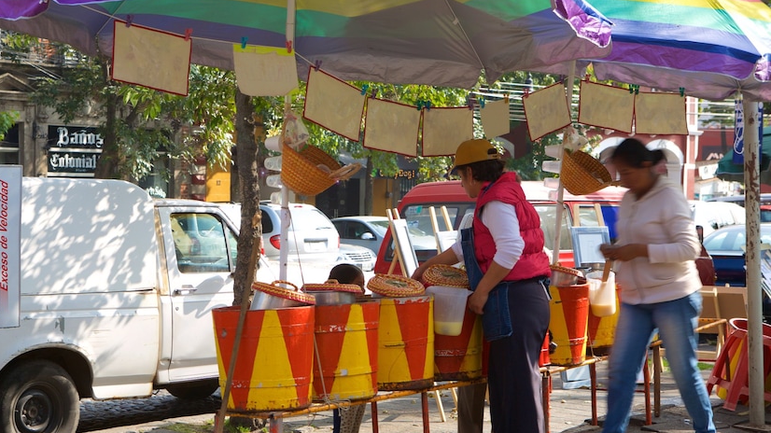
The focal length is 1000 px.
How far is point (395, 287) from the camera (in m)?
5.133
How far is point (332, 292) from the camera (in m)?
4.891
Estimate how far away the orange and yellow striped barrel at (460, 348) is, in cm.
536.3
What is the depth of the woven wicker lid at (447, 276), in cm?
544.9
